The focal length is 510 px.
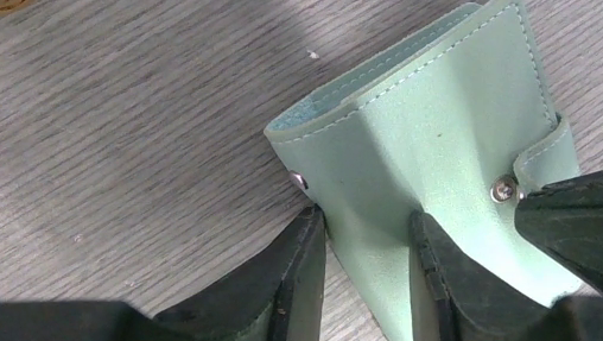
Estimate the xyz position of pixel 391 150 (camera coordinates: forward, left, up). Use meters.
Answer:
(0.133, -0.024, 0.005)

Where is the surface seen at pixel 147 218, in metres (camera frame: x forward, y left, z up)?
(0.144, 0.040, -0.013)

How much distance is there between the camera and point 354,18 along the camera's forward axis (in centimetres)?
14.1

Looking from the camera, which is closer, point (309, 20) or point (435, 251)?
point (435, 251)

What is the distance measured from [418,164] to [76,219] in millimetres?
90

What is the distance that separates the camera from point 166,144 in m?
0.139

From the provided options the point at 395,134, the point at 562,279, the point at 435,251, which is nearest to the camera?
the point at 435,251

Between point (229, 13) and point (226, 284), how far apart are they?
71mm

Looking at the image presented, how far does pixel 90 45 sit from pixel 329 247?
3.37 inches

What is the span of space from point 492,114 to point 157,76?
89 mm

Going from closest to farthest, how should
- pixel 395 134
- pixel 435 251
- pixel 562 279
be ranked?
pixel 435 251 → pixel 395 134 → pixel 562 279

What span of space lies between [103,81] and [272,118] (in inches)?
1.66

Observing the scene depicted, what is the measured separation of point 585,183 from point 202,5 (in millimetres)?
105

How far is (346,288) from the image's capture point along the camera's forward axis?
166 millimetres

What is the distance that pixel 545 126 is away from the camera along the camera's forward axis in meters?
0.145

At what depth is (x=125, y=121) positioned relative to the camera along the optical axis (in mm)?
135

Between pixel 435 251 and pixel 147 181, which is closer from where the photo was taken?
pixel 435 251

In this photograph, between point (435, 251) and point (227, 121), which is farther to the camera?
point (227, 121)

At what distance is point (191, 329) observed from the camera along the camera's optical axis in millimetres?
72

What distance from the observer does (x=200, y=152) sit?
142mm

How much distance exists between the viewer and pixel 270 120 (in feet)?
0.471

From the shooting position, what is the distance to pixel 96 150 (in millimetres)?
136

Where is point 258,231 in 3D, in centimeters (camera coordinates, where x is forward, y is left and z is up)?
(15.2, 1.2, -1.8)
